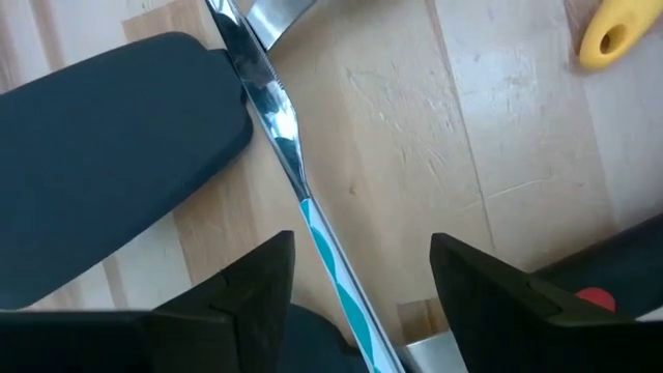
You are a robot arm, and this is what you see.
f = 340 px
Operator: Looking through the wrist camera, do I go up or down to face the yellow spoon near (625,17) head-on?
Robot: up
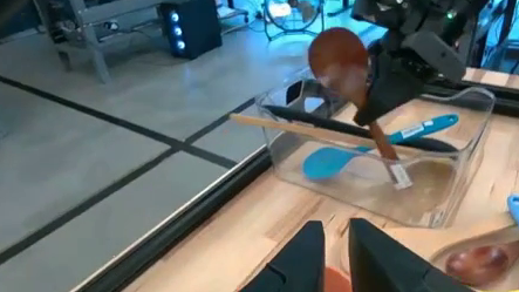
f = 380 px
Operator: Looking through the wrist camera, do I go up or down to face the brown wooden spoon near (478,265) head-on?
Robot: down
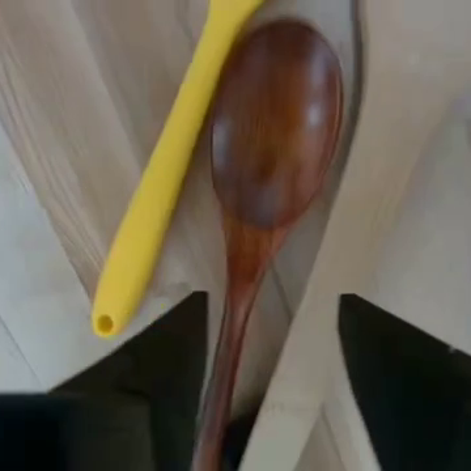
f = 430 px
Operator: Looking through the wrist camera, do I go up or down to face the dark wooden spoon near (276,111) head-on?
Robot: up
